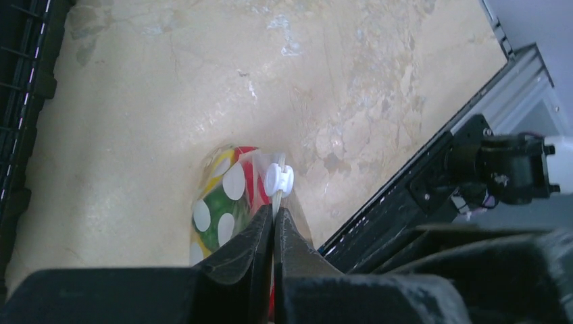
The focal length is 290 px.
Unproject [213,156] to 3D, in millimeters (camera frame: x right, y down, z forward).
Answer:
(-96, -8, 364)

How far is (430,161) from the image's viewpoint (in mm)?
474

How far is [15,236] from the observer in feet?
0.994

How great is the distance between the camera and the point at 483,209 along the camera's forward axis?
51.5cm

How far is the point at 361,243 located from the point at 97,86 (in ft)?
1.320

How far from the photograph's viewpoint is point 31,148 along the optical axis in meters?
0.299

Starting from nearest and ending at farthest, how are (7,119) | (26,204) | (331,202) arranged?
(7,119) < (26,204) < (331,202)

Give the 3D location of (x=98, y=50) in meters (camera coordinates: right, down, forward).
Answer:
(-0.215, -0.127, 0.323)

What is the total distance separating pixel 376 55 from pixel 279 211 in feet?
1.271

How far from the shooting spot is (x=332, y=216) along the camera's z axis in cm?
42.8

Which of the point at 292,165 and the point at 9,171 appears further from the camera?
the point at 292,165

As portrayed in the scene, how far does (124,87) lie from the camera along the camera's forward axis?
1.093 feet

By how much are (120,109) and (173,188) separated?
10.9 centimetres

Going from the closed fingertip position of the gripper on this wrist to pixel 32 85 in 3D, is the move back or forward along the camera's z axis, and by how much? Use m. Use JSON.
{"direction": "forward", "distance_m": 0.071}

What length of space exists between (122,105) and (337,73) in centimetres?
28.4

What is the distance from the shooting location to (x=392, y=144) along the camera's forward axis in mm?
459

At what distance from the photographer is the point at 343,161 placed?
430mm

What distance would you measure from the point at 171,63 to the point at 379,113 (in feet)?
0.987

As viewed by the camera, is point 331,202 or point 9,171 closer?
point 9,171

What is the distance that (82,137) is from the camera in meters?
0.321

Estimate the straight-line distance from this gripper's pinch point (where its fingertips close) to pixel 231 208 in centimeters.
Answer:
9.3

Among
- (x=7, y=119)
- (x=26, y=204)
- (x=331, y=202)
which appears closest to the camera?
(x=7, y=119)

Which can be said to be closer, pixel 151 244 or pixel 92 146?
pixel 92 146

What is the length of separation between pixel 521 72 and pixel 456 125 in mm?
193

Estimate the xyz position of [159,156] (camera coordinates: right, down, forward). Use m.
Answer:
(-0.157, -0.007, 0.347)

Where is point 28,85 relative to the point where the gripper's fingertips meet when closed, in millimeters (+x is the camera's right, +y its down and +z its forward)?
(-190, -83, 69)

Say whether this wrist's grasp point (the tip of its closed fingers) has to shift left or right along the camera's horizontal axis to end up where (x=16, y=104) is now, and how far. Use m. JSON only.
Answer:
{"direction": "left", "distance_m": 0.198}
